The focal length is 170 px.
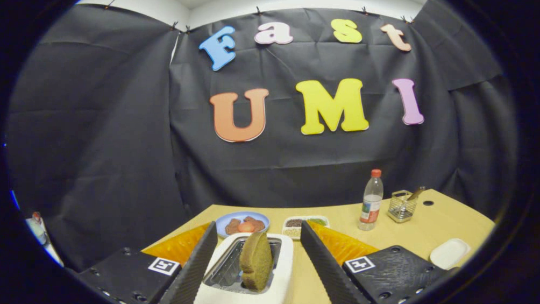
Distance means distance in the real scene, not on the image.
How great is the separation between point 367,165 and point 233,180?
716 mm

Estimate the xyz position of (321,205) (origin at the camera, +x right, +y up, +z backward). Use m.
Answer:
(0.275, -0.323, -0.849)

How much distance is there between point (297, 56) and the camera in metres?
0.829

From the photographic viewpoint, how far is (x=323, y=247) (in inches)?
3.65

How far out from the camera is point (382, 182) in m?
0.793

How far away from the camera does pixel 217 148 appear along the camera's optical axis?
896mm

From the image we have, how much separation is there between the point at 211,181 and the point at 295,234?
1.926 feet

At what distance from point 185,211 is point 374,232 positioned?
97.0 centimetres

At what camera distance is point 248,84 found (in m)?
0.883

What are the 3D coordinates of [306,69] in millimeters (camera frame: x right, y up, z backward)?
(203, 516, -831)

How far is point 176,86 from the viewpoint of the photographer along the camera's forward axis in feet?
2.764

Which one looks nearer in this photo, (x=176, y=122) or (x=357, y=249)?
(x=357, y=249)

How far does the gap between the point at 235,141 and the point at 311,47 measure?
77.0cm

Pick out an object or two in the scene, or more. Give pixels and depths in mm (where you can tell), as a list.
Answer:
- blue plate (222, 225): 575 mm
- white tray (292, 232): 511 mm
- wire basket (402, 205)
- white dish (449, 253)
- toaster (245, 294)
- plastic bottle (371, 200): 443 mm

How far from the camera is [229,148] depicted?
901 millimetres

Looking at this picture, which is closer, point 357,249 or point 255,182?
point 357,249

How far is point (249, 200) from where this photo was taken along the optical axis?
89.1 centimetres
